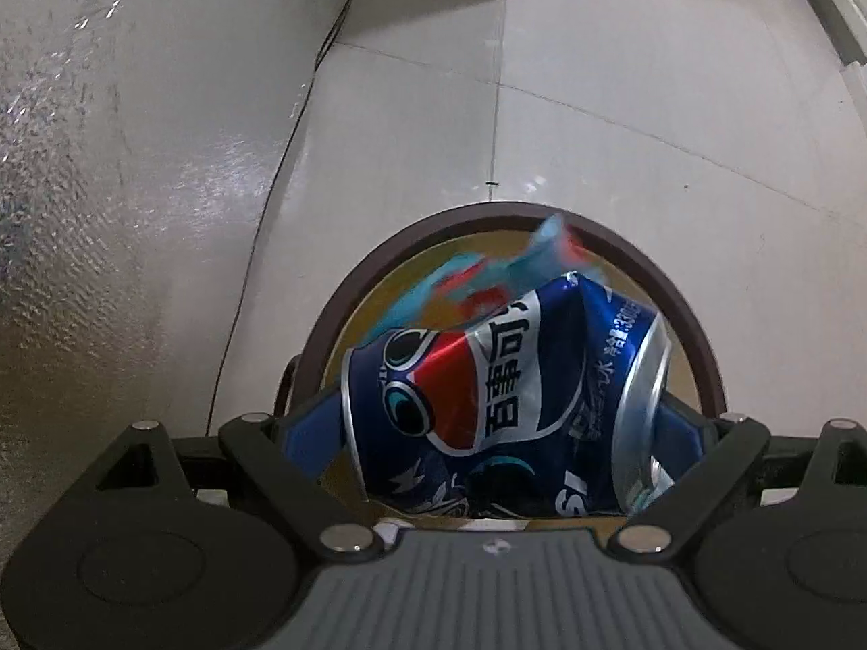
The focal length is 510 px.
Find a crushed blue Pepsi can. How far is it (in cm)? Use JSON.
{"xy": [524, 413], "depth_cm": 12.8}
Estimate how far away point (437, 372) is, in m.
0.12
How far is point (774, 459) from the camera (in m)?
0.08
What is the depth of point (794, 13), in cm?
131.6
